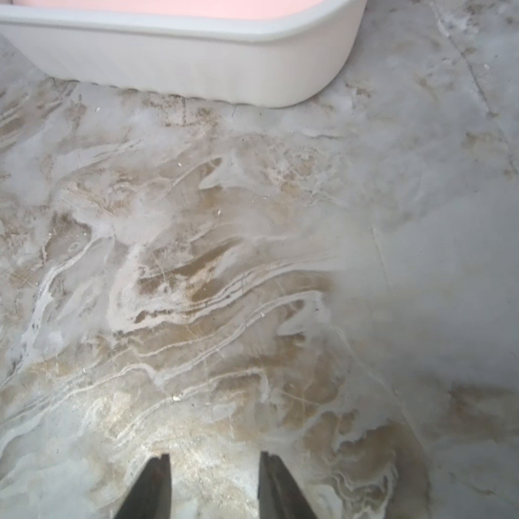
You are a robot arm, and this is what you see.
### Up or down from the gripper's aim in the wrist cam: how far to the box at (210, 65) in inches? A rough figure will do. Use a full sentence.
Aligning the fingers with the box at (210, 65), as seen in the wrist camera, takes a vertical move of 4 in up.

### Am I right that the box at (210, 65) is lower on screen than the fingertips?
No.

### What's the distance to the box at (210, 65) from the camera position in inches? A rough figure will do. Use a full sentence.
The camera's distance to the box at (210, 65) comes out to 6 in.

